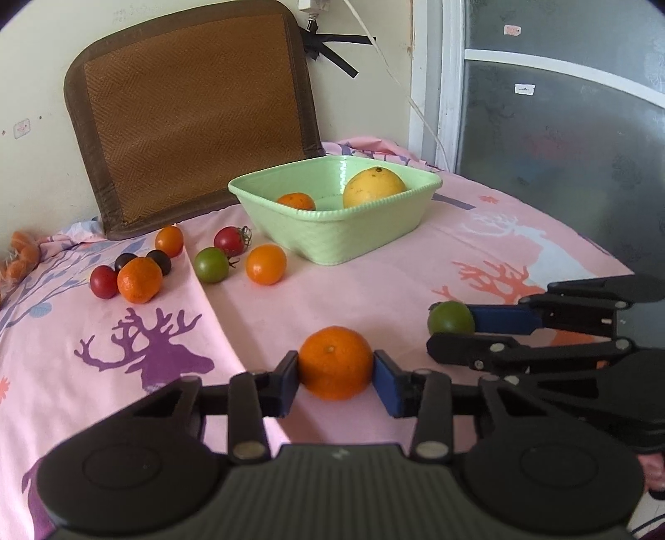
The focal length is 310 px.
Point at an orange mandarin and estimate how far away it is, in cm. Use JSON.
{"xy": [336, 362], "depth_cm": 13.4}
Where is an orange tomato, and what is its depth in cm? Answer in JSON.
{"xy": [266, 264], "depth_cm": 22.2}
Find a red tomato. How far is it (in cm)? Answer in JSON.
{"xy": [230, 241], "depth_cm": 25.9}
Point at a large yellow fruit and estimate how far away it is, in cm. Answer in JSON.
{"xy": [374, 186], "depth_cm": 26.7}
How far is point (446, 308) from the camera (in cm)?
17.6
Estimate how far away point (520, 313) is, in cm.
15.8
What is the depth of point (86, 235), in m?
0.34
